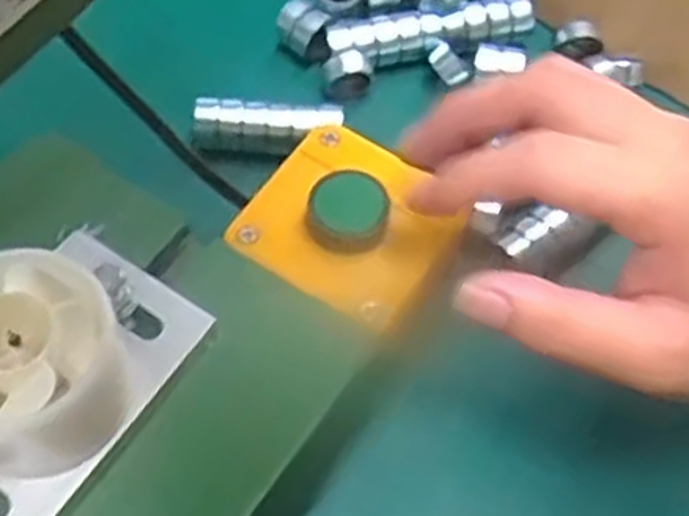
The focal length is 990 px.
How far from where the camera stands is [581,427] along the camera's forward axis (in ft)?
1.211

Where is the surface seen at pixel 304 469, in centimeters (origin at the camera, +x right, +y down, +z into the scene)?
(-1.5, 7.6, 35.9)

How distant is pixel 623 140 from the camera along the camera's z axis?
0.955 ft

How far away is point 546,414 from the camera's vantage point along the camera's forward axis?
1.216 feet

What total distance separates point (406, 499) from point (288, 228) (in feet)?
0.349

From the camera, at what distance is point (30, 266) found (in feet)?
0.931

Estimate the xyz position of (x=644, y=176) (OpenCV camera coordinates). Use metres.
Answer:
(0.084, -0.023, 0.284)

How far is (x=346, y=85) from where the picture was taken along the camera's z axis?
0.443m

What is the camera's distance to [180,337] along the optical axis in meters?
0.316

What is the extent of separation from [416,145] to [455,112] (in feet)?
0.058

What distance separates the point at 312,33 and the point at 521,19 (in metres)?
0.096

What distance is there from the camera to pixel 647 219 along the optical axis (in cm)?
28.3

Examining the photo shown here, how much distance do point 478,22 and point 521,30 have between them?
2.1 centimetres

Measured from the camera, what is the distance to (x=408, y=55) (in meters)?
0.450

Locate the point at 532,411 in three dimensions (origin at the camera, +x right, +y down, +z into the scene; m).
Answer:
(0.068, 0.056, 0.372)

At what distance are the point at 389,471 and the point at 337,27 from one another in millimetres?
196

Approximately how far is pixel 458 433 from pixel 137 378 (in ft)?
0.410

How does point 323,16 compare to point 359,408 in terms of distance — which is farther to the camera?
point 323,16

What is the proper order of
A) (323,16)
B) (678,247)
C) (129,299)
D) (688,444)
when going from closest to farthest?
(678,247) < (129,299) < (688,444) < (323,16)

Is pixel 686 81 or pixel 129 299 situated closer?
pixel 129 299

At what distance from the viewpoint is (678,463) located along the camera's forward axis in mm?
361

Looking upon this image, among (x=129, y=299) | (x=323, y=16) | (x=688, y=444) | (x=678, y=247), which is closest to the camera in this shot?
(x=678, y=247)

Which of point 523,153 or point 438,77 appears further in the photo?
point 438,77
